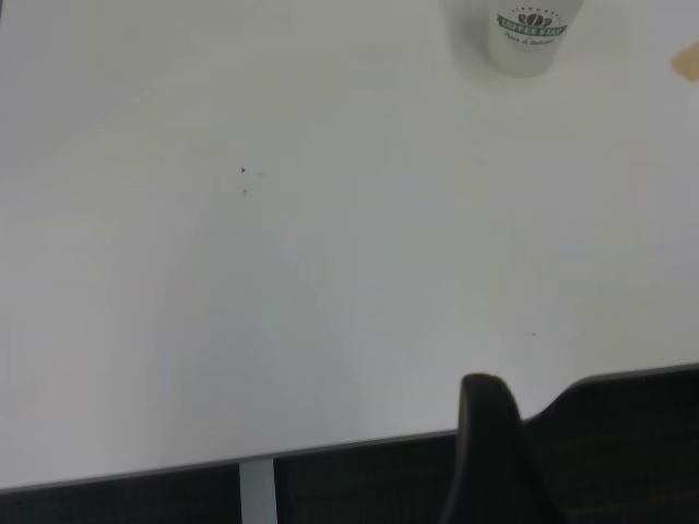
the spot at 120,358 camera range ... 0.491 metres
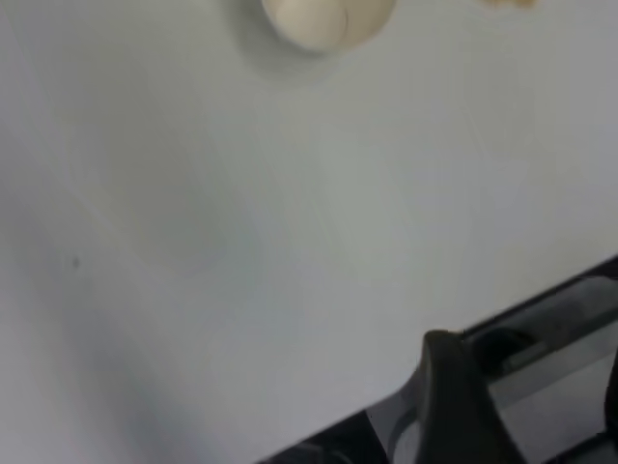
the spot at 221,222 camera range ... 0.496 metres
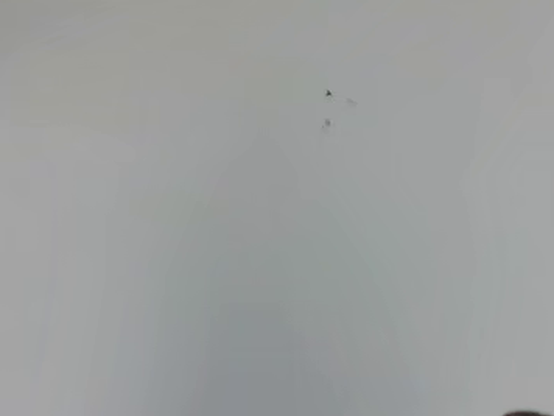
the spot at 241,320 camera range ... 0.508 metres
